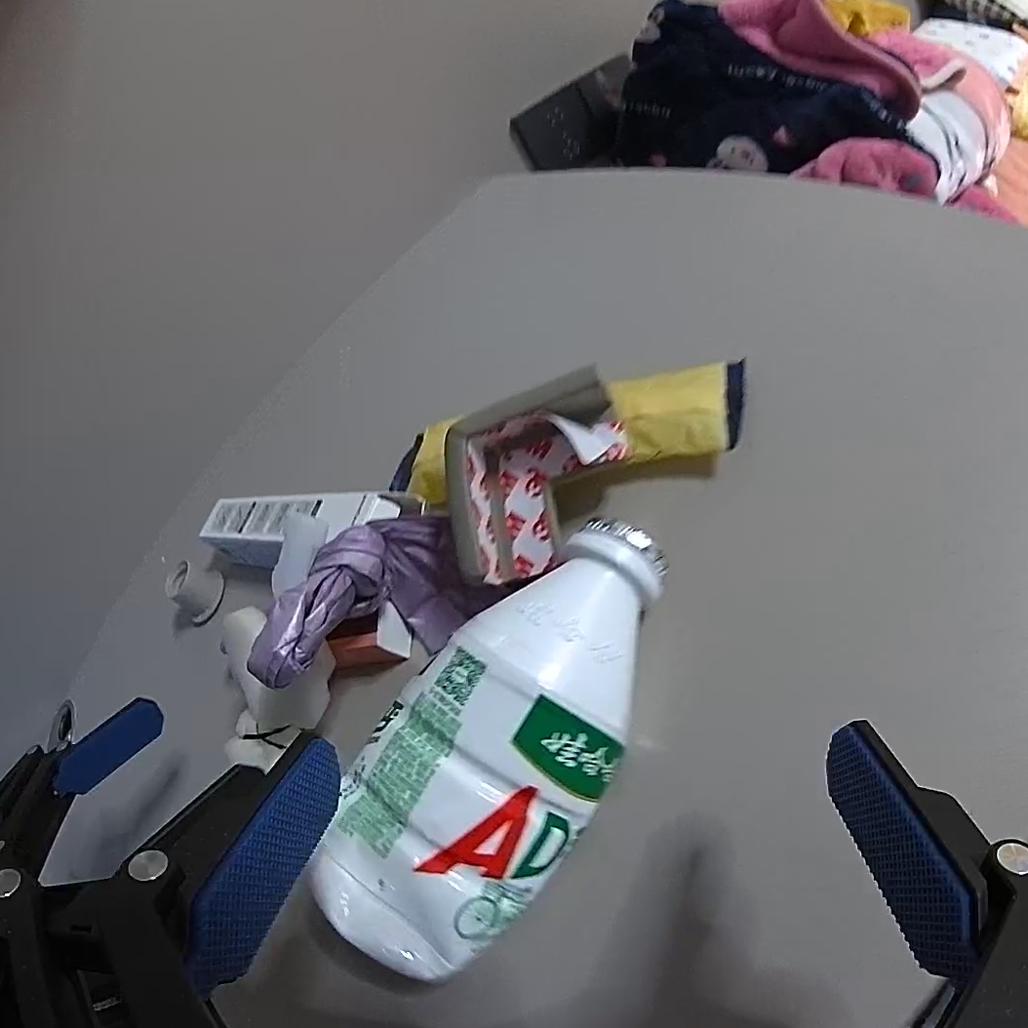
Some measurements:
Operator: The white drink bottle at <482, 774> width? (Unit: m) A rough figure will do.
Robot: 0.06 m
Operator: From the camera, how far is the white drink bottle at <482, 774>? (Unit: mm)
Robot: 143 mm
